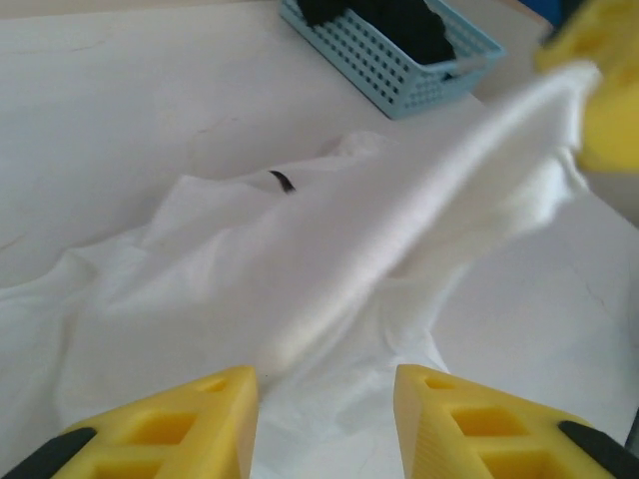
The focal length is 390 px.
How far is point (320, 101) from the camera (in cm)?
49.5
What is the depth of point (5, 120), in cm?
33.8
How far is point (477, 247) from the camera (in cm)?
9.9
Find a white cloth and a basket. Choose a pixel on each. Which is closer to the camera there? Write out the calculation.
White cloth: pixel (364, 278), depth ≈ 9.6 cm
Basket: pixel (402, 87), depth ≈ 48.0 cm
Depths: 9.6 < 48.0
Closer to the camera: white cloth
